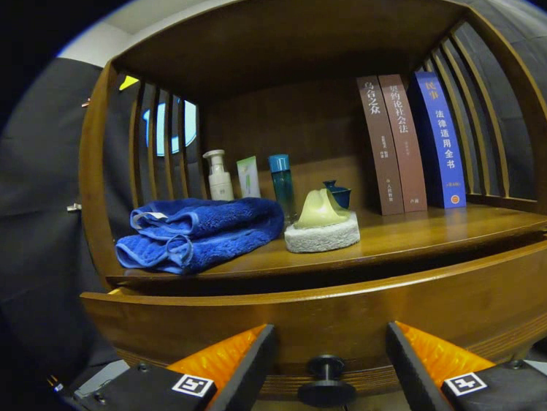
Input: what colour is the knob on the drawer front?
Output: The drawer knob is black.
Input: does the spot located at (322, 232) exceed 300 mm in distance from the camera
Output: no
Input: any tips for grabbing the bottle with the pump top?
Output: Grip it around the body and keep clear of the pump head so it doesn't dispense.
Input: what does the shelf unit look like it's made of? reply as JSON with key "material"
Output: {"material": "wood"}
Input: What's the 3D distance the spot located at (322, 232) to the surface at (309, 356)?
Output: about 118 mm
Input: Work out how far the drawer located at (372, 311) is from the camera's viewpoint.
Output: about 113 mm
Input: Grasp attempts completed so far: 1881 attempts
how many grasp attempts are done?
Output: 1881 attempts
Input: So how far away from us is the blue towel located at (199, 234) in this picture?
Output: about 232 mm
